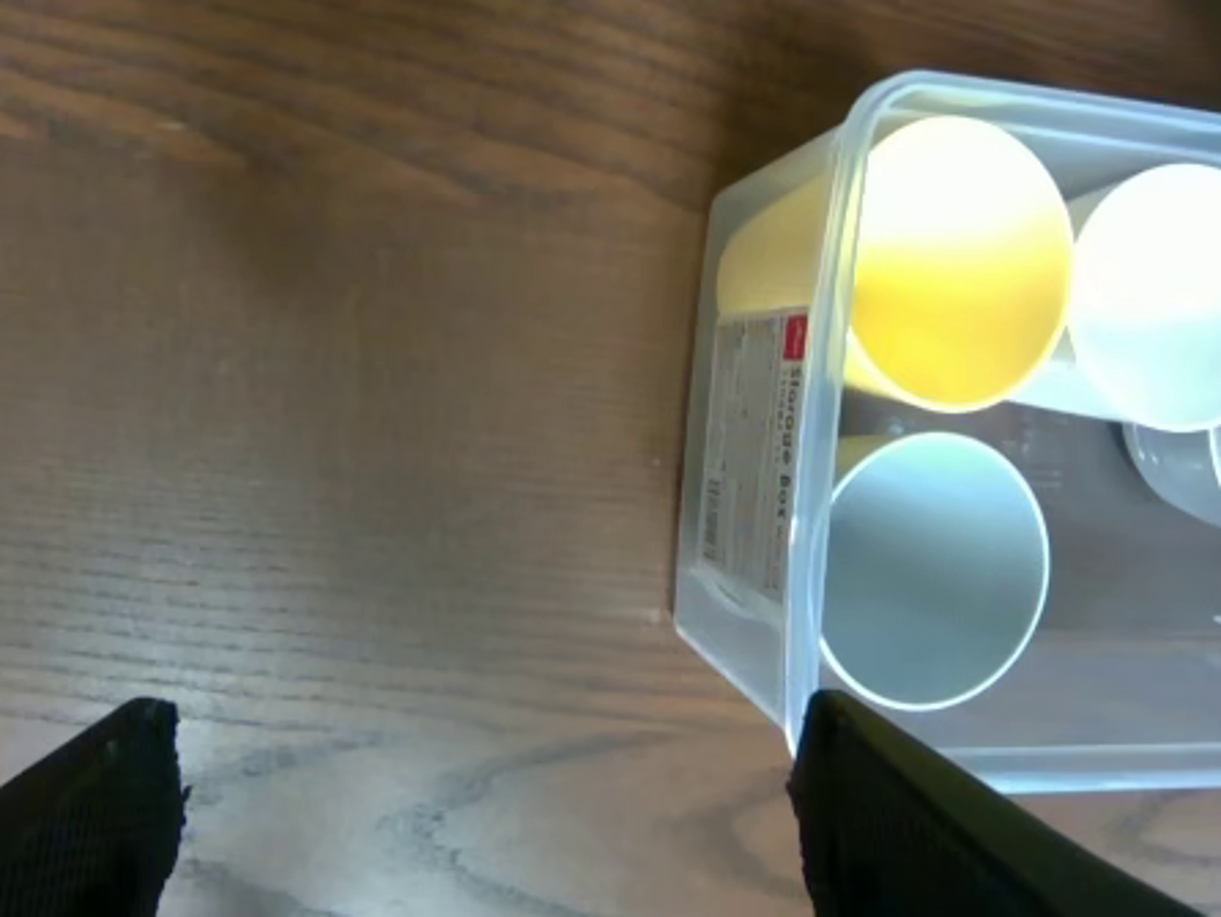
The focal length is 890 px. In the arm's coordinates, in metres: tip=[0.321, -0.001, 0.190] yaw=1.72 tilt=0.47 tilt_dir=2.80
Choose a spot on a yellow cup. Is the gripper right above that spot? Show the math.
Yellow cup: at (965, 223)
Going straight down, the gripper lands at: (331, 514)
Error right in the image ≈ 0.169 m
Error up in the image ≈ 0.089 m
Image right, in the arm's axes = (cos(yaw), sin(yaw)) = (cos(1.72), sin(1.72)) = (-0.149, 0.989)
Image up, in the arm's axes = (-sin(yaw), cos(yaw)) = (-0.989, -0.149)
Move = error right × image right + error up × image up = 0.169 × (-0.149, 0.989) + 0.089 × (-0.989, -0.149) = (-0.113, 0.154) m
New position = tip + move = (0.321, -0.001) + (-0.113, 0.154) = (0.208, 0.153) m
Length of the move = √((-0.113)² + 0.154²) = 0.191 m
Lined up (within 0.02 m)? 0.191 ≥ 0.02, so no
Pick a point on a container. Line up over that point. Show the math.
Container: at (1164, 688)
Going straight down, the gripper lands at: (331, 514)
Error right in the image ≈ 0.332 m
Error up in the image ≈ -0.076 m
Image right, in the arm's axes = (cos(yaw), sin(yaw)) = (cos(1.72), sin(1.72)) = (-0.149, 0.989)
Image up, in the arm's axes = (-sin(yaw), cos(yaw)) = (-0.989, -0.149)
Move = error right × image right + error up × image up = 0.332 × (-0.149, 0.989) + (-0.076) × (-0.989, -0.149) = (0.026, 0.340) m
New position = tip + move = (0.321, -0.001) + (0.026, 0.340) = (0.347, 0.339) m
Length of the move = √(0.026² + 0.340²) = 0.341 m
Lined up before the move (within 0.02 m)? 0.341 ≥ 0.02, so no
